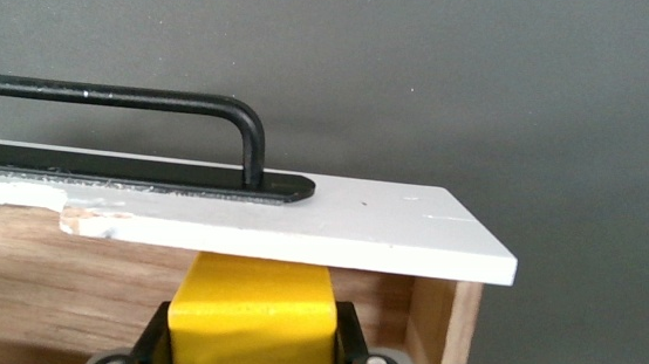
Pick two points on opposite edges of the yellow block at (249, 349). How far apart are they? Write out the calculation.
True size ≈ 4.7 cm
Opposite edges: (172, 349), (333, 349)
Apparent size = 333 - 172 = 161 px
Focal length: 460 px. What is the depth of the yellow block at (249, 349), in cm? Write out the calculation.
Distance from the camera = focal length × true size / apparent size = 460 × 4.7 / 161 = 13.4 cm
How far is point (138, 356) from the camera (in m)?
0.124
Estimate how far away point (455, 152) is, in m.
0.312
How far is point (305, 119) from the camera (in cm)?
31.0
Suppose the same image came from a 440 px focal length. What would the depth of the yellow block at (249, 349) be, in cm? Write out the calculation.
Distance from the camera = focal length × true size / apparent size = 440 × 4.7 / 161 = 12.8 cm
